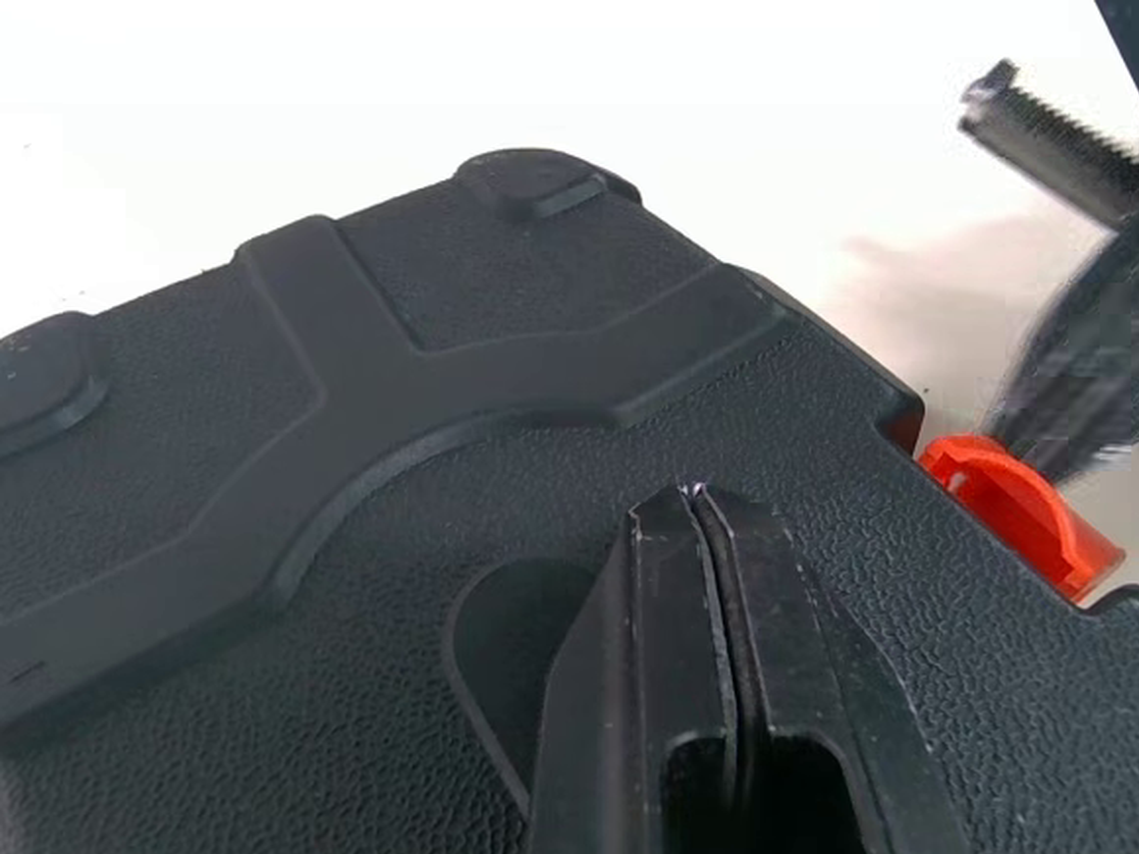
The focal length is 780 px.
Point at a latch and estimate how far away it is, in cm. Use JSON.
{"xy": [1010, 505], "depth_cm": 11.1}
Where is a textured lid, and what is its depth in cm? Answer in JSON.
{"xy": [391, 591], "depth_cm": 10.0}
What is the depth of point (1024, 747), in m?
0.09
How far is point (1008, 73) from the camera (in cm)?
16.4
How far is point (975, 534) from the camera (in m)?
0.10
